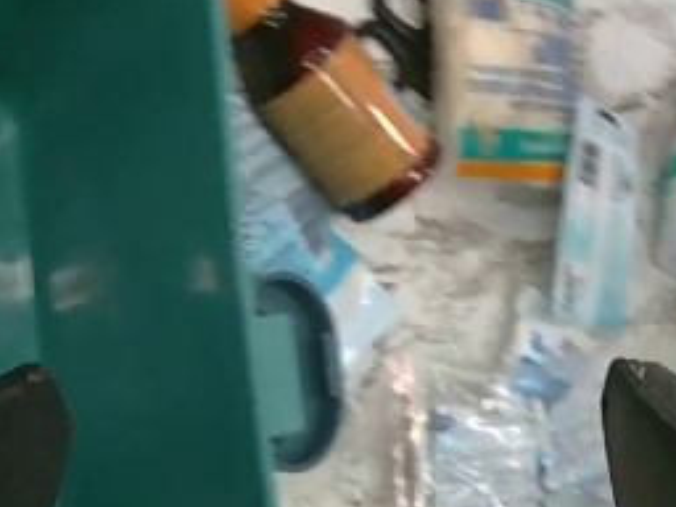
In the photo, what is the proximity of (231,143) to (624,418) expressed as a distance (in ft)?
0.400

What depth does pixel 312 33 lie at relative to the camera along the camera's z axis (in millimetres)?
357

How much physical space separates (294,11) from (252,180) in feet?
0.200

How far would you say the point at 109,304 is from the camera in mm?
285

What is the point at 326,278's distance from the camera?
0.376 m

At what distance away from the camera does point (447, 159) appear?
1.390 feet

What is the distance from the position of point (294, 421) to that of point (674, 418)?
12.4 cm

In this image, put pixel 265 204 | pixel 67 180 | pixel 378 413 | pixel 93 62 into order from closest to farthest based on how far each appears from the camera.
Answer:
pixel 93 62, pixel 67 180, pixel 265 204, pixel 378 413

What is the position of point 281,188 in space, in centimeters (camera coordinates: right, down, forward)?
(-2.0, -2.3, 36.8)

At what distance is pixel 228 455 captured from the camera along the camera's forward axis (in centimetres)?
23.6

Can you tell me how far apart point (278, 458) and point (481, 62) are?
226 millimetres

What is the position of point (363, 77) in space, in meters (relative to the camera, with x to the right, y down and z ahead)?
(0.009, -0.061, 0.362)

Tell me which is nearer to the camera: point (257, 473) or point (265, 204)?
point (257, 473)

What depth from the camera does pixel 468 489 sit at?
1.282 feet

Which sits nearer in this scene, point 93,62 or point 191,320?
point 191,320

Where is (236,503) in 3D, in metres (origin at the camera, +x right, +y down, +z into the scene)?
(-0.023, 0.056, 0.235)

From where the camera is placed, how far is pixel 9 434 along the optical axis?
0.423ft

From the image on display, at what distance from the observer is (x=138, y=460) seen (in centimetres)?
27.5

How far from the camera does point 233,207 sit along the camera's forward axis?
231 millimetres

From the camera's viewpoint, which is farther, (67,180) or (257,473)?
(67,180)

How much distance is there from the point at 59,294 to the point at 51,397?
0.176 meters

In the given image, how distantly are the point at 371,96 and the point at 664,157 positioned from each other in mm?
229

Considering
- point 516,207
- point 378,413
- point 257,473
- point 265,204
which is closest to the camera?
point 257,473
